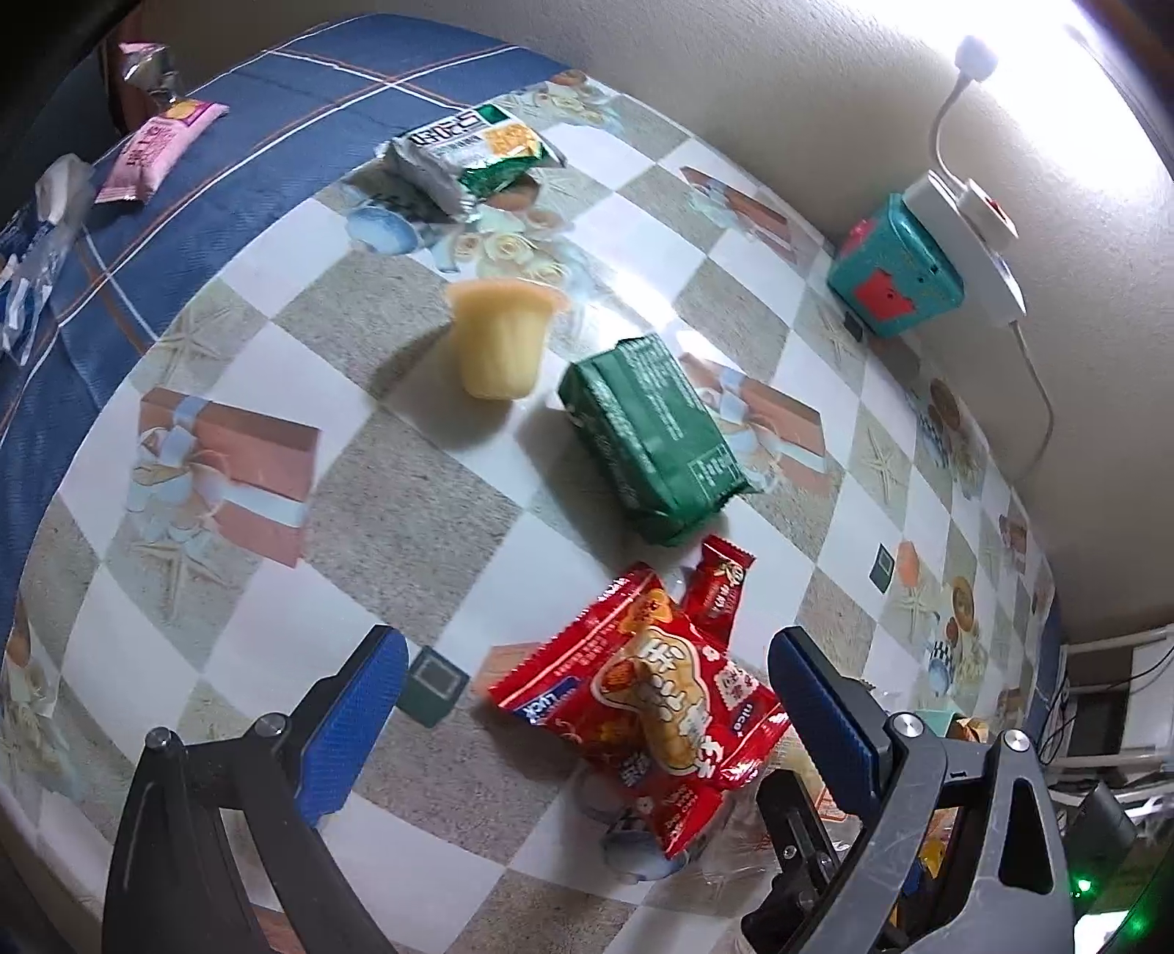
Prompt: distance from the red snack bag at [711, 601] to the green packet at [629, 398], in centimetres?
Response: ~8.1cm

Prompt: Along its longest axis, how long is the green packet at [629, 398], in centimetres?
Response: I'd put the green packet at [629, 398] at 7.1cm.

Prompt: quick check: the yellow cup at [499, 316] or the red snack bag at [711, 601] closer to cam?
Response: The yellow cup, by the look of it.

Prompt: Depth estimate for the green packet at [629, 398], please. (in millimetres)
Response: 156mm from the camera.

